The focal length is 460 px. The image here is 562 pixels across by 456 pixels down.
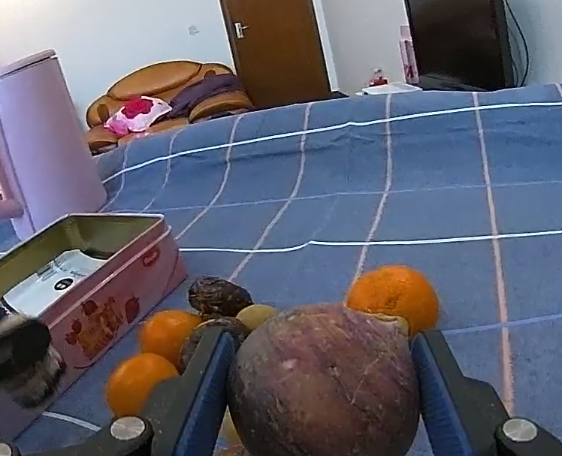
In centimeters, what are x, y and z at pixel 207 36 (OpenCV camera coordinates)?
(-72.1, -181.1, 409.4)

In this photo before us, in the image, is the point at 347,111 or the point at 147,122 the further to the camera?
the point at 147,122

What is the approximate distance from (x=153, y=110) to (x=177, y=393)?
11.950 ft

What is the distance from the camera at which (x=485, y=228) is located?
29.9 centimetres

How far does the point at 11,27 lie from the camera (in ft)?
12.157

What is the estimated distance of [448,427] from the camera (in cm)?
7.7

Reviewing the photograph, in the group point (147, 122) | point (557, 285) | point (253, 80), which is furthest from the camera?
point (253, 80)

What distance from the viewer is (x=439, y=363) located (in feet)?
0.305

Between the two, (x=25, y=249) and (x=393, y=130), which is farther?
(x=393, y=130)

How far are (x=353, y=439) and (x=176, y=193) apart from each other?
454mm

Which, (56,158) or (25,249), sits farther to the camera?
(56,158)

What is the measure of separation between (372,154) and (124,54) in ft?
13.851

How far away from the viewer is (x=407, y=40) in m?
2.232

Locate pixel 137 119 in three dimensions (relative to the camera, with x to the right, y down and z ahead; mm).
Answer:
(-1128, -841, 3424)

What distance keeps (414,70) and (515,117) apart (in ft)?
6.876

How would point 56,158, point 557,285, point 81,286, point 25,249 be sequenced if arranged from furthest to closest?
1. point 56,158
2. point 25,249
3. point 81,286
4. point 557,285

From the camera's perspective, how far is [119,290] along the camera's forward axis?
28.9cm

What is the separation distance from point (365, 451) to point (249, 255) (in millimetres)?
263

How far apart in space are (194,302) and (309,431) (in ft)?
0.593

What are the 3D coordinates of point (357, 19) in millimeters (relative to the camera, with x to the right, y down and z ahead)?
(569, -1610, 3282)

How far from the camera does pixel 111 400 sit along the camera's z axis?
0.202 metres

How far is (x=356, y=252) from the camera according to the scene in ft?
1.032

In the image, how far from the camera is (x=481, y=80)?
62.79 inches
